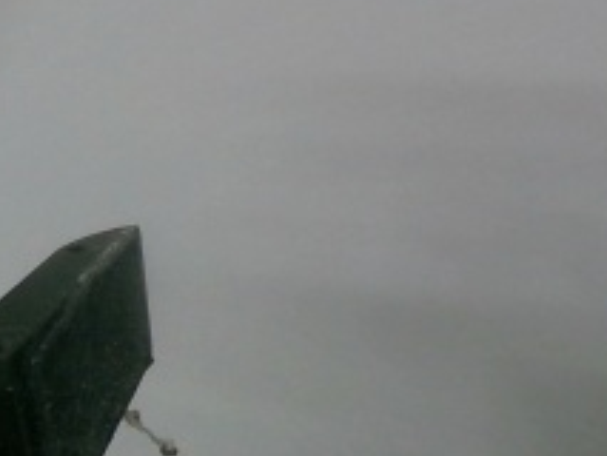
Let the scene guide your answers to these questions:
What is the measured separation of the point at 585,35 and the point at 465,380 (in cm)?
9.7

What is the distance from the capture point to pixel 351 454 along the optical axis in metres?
0.124

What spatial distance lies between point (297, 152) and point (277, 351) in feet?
0.180

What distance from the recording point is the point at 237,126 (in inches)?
6.95

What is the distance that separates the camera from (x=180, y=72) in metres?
0.194

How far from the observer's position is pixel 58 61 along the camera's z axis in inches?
8.44

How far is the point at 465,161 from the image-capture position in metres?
0.150

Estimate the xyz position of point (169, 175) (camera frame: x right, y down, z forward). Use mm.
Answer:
(-37, -15, 174)

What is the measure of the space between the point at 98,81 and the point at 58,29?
37mm

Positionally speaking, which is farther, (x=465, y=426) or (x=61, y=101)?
(x=61, y=101)

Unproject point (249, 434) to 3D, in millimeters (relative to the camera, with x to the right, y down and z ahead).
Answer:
(-11, 44, 133)

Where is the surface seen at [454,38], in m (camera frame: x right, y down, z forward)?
(0.042, -0.053, 0.170)

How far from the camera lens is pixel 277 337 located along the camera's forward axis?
0.142 m

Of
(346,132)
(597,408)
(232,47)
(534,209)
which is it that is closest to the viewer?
(597,408)

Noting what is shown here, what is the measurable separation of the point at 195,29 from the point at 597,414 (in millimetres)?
161

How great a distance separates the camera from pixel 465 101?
0.158 m

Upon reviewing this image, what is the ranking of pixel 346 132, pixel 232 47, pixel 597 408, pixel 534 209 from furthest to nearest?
pixel 232 47 → pixel 346 132 → pixel 534 209 → pixel 597 408

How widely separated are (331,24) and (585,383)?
0.404 ft

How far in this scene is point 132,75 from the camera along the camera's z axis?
20.0 centimetres

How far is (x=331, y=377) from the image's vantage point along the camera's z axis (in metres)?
0.133

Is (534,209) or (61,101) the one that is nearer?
(534,209)

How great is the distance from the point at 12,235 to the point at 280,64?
91 mm

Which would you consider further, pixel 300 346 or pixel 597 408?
pixel 300 346
